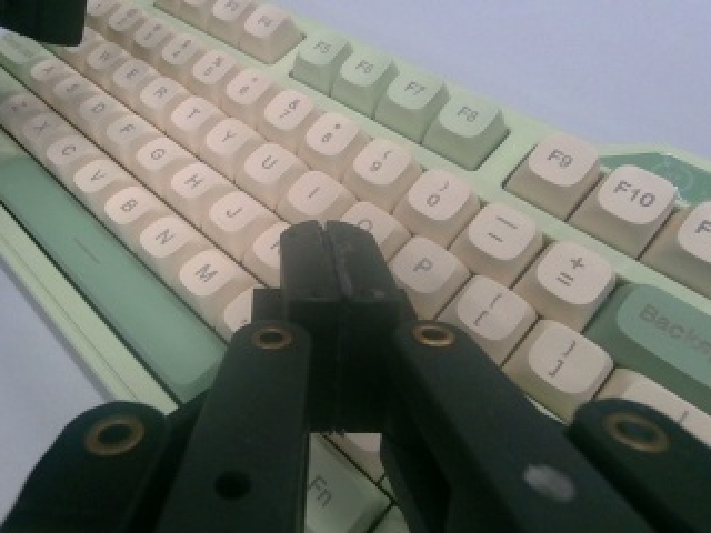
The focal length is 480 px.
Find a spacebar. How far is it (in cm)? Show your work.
Position in the image: (158, 327)
Edge pixels: (84, 294), (126, 252)
Size in pixels = √((126 - 84)² + (294 - 252)²) = 59 px
True size ≈ 1.7 cm
Distance = focal length × true size / size in pixels = 480 × 1.7 / 59 = 13.8 cm
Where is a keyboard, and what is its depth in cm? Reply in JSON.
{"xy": [129, 152], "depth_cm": 16.0}
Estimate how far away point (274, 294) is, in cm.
9.0
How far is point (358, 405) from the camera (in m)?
0.082
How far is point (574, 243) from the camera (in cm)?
11.3
